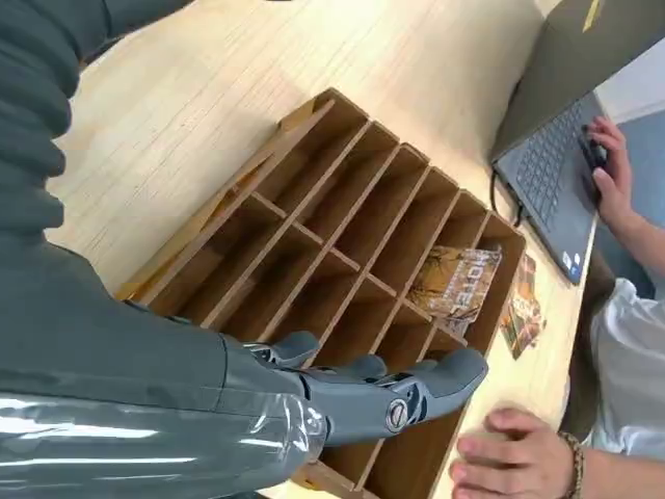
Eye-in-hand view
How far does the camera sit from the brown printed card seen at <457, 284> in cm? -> 27.1 cm.
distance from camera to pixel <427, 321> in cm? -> 26.3 cm.
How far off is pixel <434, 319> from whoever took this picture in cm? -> 26.2 cm.
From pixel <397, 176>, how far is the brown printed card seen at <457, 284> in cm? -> 9.9 cm.
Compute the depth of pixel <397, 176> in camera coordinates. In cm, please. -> 32.8 cm.
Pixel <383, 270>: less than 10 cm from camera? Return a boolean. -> False
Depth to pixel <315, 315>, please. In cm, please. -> 27.0 cm.
